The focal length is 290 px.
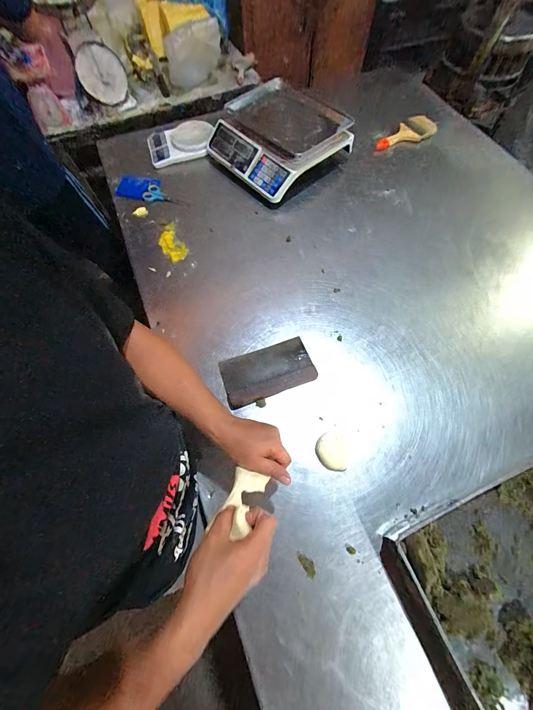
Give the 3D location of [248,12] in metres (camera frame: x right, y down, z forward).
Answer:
(-0.103, -1.941, 1.647)

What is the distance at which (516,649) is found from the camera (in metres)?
0.43

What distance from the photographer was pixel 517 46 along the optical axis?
0.98 meters

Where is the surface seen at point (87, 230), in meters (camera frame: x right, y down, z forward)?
(-0.500, -0.349, 0.812)

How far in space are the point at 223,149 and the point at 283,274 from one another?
0.49 metres

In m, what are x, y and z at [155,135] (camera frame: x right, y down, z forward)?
(-0.378, -0.751, 0.992)

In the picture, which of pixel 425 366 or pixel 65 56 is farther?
pixel 65 56

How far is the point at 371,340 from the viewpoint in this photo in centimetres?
67.3

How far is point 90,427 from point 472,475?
0.77 m

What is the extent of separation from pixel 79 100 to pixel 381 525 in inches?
75.72

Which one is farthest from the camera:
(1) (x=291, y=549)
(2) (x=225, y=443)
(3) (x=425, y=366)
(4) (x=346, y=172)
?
(4) (x=346, y=172)

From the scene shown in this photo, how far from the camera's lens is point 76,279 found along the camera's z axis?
0.73 meters

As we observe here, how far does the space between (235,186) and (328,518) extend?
0.92 metres

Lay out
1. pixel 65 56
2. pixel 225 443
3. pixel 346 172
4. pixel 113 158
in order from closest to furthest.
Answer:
pixel 225 443, pixel 346 172, pixel 113 158, pixel 65 56

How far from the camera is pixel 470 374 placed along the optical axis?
0.64m

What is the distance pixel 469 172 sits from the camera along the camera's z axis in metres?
0.84

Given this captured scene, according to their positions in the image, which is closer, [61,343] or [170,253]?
[61,343]

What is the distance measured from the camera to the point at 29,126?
0.82 metres

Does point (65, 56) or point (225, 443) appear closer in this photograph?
point (225, 443)

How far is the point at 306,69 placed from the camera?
64.66 inches

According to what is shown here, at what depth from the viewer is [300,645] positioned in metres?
0.45

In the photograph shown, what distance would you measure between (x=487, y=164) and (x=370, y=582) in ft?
3.58

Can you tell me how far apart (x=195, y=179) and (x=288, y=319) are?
59.3 cm
